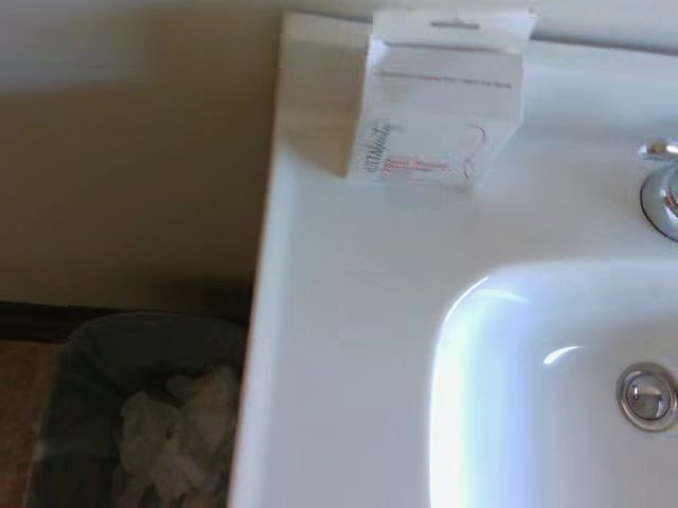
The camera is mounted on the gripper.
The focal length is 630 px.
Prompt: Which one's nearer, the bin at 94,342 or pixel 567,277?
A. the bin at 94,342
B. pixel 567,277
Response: B.

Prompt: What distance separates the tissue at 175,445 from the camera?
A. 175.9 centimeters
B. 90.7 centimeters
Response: B.

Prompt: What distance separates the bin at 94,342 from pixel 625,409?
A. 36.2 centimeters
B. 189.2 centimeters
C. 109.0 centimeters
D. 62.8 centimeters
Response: D.

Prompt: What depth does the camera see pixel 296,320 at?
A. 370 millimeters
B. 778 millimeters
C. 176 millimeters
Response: A.

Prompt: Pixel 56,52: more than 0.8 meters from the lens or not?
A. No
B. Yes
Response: A.

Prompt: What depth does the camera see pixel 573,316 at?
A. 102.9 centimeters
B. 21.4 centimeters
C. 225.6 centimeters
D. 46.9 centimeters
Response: D.

